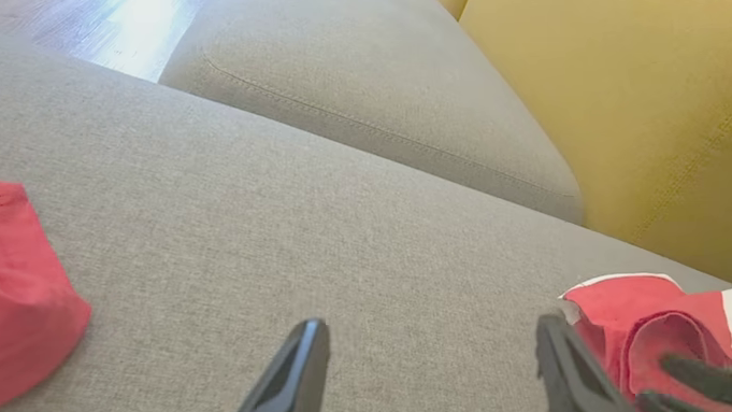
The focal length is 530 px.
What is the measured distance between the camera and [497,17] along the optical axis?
4.373ft

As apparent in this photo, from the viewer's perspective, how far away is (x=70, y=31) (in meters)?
1.313

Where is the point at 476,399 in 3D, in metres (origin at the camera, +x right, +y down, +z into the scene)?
(0.052, 0.092, 0.235)

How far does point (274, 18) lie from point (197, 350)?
577mm

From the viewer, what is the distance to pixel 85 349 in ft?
0.639

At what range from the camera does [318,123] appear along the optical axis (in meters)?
0.606

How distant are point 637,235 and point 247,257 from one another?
61.0 centimetres

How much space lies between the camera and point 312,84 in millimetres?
617

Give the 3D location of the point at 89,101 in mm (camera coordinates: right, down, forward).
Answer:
(-167, -62, 351)

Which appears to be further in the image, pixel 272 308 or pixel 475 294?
pixel 475 294

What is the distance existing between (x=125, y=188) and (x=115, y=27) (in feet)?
4.356

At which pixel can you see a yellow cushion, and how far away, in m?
[686,91], 0.662 m

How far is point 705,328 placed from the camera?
0.231 m

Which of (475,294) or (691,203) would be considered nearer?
(475,294)

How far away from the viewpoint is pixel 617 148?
75.0 cm

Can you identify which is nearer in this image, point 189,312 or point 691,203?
point 189,312

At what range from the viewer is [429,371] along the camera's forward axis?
0.240m

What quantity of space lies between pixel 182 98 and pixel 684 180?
1.948ft
